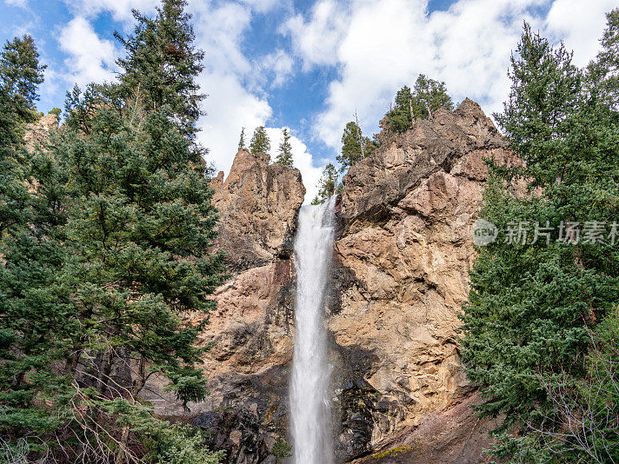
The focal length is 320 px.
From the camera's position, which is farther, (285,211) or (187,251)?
(285,211)

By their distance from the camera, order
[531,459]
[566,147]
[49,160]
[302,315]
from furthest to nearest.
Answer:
[302,315] > [49,160] > [566,147] > [531,459]

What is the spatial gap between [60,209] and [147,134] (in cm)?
520

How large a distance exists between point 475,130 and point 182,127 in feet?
61.0

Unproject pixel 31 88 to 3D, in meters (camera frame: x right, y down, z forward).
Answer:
(-14.01, -7.27, 16.56)

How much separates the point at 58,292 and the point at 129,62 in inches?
504

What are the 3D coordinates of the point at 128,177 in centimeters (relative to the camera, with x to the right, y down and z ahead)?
(-489, -147, 879)

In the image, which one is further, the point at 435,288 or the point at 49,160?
the point at 435,288

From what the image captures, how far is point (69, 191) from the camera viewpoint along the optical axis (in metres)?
9.37

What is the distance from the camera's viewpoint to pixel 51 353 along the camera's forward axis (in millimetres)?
7577

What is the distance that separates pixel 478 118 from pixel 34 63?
2658 cm

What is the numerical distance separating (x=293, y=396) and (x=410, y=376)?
21.5 ft

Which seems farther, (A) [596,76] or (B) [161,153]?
(A) [596,76]

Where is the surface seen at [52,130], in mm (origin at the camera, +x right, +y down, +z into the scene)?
(-7735, -3053, 9867)

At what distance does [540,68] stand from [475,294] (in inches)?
319

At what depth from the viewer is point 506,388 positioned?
299 inches

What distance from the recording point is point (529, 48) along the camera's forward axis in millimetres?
10734

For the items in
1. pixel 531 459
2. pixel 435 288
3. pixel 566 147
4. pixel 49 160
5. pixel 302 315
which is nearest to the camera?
pixel 531 459

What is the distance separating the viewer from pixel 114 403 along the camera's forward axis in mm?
6738

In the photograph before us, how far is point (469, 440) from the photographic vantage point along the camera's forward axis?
12897 millimetres

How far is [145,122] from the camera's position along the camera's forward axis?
943cm

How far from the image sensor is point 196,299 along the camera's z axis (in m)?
9.25

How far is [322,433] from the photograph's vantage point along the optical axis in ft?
53.7
